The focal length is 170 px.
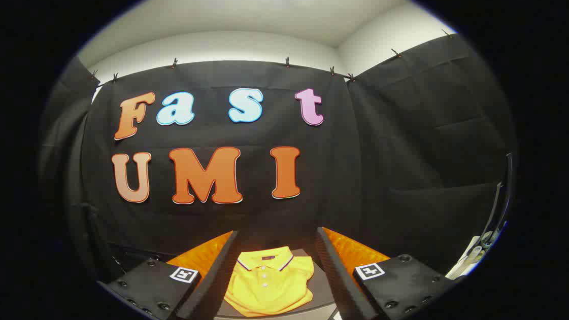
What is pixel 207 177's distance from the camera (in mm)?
766

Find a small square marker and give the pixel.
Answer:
(185, 275)

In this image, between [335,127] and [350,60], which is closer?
[335,127]

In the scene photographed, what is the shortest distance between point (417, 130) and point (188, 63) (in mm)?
1534

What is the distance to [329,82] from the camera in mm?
1113

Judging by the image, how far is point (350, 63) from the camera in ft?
4.790

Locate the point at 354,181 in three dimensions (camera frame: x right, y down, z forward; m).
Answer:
(0.446, 0.157, 0.993)

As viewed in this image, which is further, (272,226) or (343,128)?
(343,128)

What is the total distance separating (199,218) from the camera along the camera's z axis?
73.1 cm

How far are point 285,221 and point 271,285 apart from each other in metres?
0.581

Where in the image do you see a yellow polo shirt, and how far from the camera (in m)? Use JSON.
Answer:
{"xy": [269, 286], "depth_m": 0.275}

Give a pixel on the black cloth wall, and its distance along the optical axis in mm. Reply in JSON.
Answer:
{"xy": [406, 153], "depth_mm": 733}

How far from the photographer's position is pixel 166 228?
66.8 centimetres

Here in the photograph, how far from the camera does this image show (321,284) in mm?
287

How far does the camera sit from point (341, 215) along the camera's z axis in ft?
3.102

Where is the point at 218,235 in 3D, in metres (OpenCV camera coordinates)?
(-0.350, 0.459, 0.746)

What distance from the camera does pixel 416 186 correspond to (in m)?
0.657

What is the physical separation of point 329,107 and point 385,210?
2.733ft

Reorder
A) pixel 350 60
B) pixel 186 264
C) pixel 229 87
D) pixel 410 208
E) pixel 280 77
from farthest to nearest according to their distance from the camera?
pixel 350 60 → pixel 280 77 → pixel 229 87 → pixel 410 208 → pixel 186 264

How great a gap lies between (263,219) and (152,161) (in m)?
0.709
